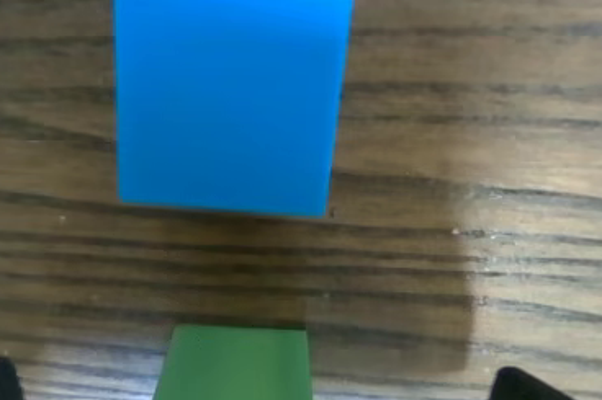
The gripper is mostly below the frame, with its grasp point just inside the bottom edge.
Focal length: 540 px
Query: alignment move for the blue cube located at <229, 48>? Give it in centimetres. No need to be exact. Answer in JSON. Use signs: + is right and up.
Result: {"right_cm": 0, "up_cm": 6}
